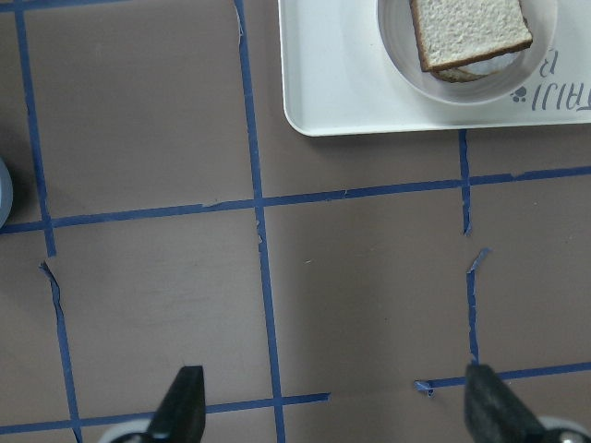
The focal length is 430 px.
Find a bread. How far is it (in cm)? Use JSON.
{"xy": [472, 28], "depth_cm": 44.0}
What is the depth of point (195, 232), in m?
0.489
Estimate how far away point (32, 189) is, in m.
0.478
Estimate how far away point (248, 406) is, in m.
0.508
